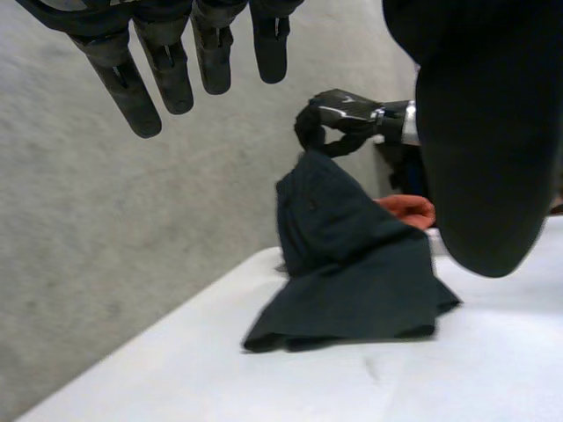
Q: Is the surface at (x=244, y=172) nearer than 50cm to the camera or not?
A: No
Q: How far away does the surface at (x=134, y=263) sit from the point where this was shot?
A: Around 71.9cm
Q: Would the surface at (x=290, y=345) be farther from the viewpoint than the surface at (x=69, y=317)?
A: No
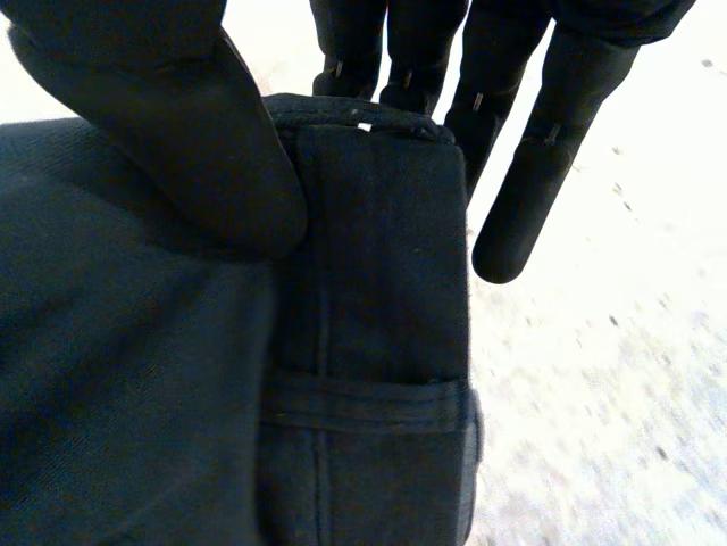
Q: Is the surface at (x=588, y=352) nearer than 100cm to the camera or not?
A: Yes
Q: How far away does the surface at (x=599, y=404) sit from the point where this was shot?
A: Around 45.0cm
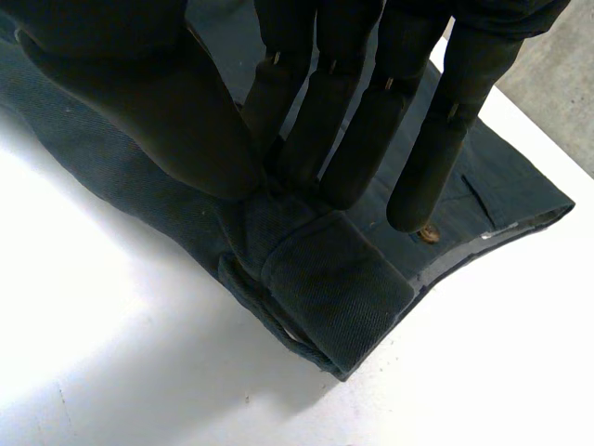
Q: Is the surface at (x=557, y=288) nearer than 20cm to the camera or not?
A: No
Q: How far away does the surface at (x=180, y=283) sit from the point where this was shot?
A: Around 17.0cm
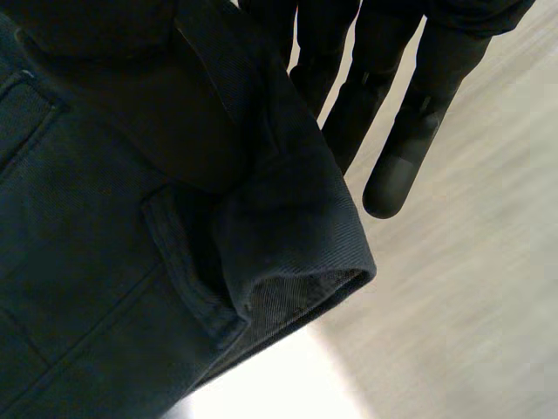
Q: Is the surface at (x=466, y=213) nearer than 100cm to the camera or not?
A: Yes
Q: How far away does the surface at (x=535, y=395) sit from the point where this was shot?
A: Around 49.5cm
